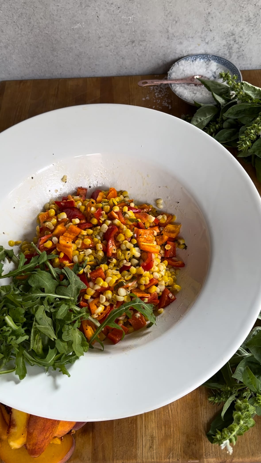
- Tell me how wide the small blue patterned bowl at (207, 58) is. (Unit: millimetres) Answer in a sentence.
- The width of the small blue patterned bowl at (207, 58) is 92 mm.
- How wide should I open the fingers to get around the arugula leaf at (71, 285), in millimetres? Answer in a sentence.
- The width across the arugula leaf at (71, 285) works out to 29 mm.
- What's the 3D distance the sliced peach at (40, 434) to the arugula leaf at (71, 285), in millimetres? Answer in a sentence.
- Taking depth into account, the sliced peach at (40, 434) and the arugula leaf at (71, 285) are 151 mm apart.
